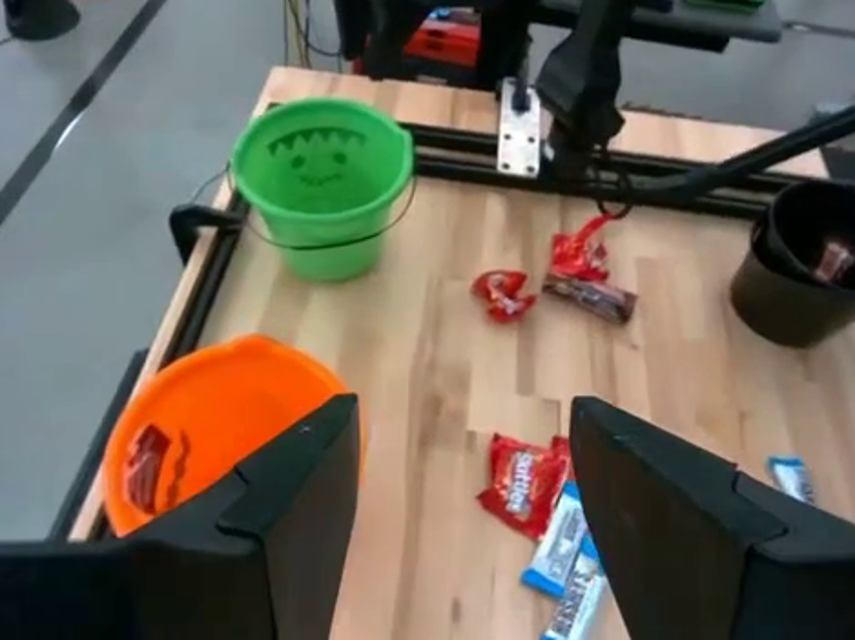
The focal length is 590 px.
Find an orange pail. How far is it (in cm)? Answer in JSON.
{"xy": [219, 412], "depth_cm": 47.2}
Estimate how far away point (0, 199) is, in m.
1.805
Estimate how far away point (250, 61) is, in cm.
226.3
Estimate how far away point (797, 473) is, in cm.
53.2
